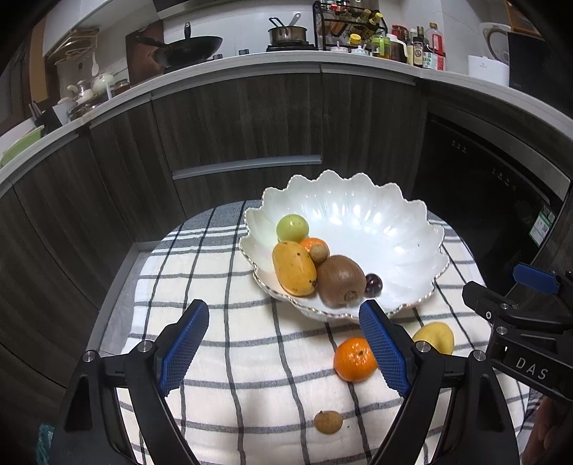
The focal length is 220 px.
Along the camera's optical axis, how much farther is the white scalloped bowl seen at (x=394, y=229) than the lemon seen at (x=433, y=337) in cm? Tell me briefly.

16.6 centimeters, approximately.

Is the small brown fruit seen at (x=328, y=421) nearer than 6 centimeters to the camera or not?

No.

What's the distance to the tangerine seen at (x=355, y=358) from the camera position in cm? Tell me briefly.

About 18.2 centimeters.

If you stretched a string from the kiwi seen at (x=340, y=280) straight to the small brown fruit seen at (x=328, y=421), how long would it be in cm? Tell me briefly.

Approximately 14.9 centimeters.

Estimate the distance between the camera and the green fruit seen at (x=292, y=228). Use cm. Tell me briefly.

Maybe 30.9 centimeters.

